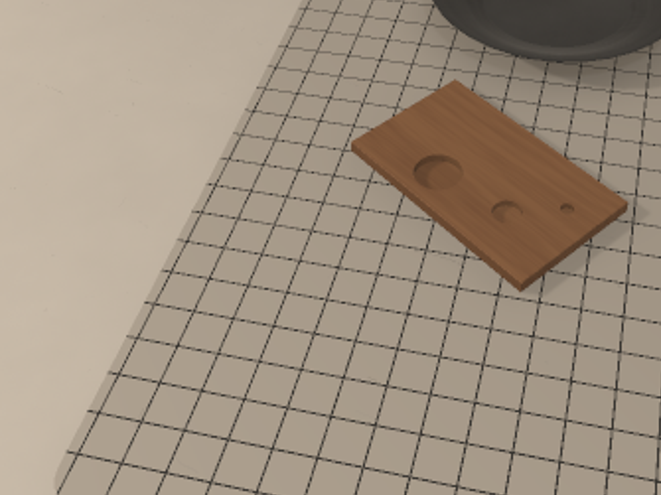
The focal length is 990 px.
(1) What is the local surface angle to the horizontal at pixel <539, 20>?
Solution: 0°
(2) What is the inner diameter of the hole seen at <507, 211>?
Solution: 18 millimeters
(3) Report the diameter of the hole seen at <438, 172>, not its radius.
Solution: 31 millimeters
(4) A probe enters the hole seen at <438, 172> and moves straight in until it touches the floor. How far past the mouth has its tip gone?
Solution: 6 millimeters
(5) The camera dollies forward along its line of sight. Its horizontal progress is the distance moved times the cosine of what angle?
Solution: 50°
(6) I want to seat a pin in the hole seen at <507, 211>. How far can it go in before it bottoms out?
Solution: 4 millimeters
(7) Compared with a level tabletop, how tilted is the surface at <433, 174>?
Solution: 1°
